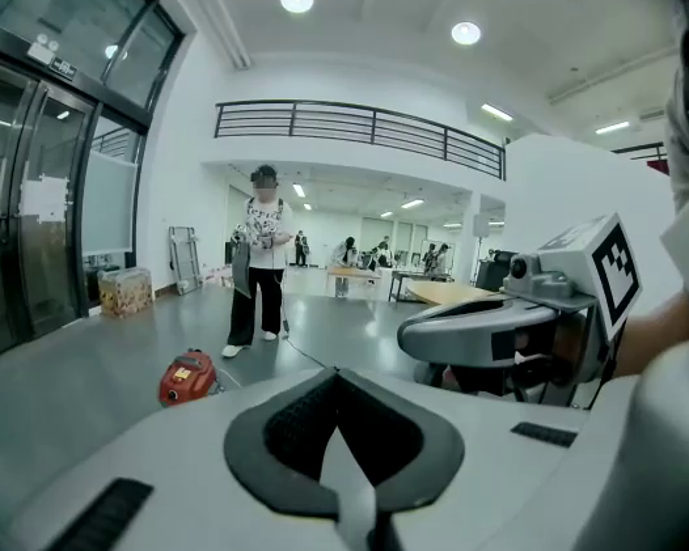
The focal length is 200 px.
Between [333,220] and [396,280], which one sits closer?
[396,280]

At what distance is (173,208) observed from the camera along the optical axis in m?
2.490

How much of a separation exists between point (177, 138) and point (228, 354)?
3.384 metres

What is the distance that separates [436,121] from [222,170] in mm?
4804

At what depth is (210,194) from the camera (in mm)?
3484

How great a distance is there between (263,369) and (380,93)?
16.014 feet

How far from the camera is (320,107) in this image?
3045 millimetres

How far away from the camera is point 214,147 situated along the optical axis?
9.594 ft

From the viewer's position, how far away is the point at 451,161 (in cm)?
342.8

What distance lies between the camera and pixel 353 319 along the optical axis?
268.9cm

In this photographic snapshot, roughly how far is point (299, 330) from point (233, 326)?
775 mm

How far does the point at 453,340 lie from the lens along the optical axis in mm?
115

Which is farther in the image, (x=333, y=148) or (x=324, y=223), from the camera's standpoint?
(x=324, y=223)

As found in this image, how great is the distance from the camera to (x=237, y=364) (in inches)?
55.70

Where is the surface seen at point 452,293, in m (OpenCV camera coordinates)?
(0.801, 0.137, 1.375)

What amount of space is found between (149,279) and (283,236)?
2.225 m

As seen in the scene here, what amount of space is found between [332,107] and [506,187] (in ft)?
12.984

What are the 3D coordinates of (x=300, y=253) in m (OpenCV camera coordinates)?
(-1.430, -0.731, 6.331)

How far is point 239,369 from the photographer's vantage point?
1354 mm

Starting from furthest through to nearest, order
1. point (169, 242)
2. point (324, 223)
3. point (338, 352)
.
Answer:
1. point (324, 223)
2. point (169, 242)
3. point (338, 352)

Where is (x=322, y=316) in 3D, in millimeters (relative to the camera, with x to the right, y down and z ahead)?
(-298, 567, 2711)

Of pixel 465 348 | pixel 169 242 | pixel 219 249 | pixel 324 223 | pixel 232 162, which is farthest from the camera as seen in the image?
pixel 324 223

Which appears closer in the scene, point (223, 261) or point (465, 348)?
point (465, 348)
